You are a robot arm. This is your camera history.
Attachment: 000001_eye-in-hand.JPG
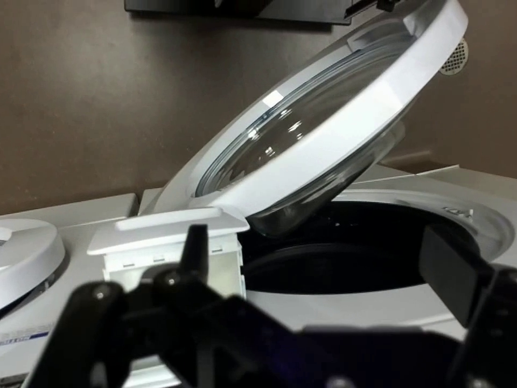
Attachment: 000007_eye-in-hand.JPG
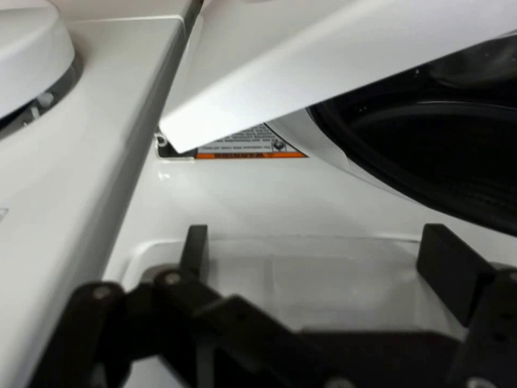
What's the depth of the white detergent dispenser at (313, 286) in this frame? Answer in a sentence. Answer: It's about 16.4 cm away.
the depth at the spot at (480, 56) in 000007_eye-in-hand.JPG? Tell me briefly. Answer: Around 30.7 cm.
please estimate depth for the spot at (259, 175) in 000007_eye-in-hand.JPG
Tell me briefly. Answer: Looks like 22.7 cm.
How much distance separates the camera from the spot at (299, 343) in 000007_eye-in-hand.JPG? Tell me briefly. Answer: 8.1 cm or so.
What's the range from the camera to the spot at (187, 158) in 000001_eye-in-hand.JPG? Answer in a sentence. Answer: I'd say 117.0 cm.
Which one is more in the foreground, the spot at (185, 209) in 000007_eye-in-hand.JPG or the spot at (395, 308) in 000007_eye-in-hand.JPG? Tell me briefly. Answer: Going with the spot at (395, 308) in 000007_eye-in-hand.JPG.
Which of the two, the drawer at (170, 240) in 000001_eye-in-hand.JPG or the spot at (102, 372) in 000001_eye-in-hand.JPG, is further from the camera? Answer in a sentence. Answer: I think the drawer at (170, 240) in 000001_eye-in-hand.JPG.
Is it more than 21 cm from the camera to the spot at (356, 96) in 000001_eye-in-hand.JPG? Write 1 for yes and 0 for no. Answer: 1
